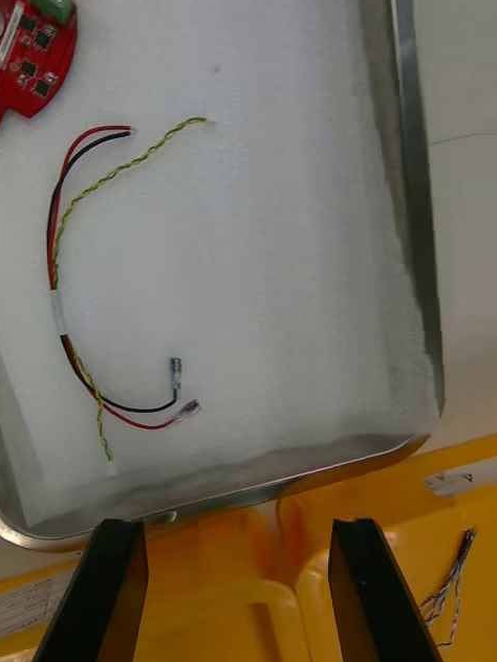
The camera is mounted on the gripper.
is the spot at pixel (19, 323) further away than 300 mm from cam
no
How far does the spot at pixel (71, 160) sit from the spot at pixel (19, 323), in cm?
Close to 8.7 cm.
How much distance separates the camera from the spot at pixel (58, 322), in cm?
The camera is 21.4 cm from the spot at pixel (58, 322).
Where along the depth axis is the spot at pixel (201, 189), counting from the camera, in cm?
I'd estimate 21.0 cm.
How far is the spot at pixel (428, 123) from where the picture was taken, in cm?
It's roughly 22.6 cm from the lens.
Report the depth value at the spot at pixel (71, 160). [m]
The camera is 0.196 m from the spot at pixel (71, 160).
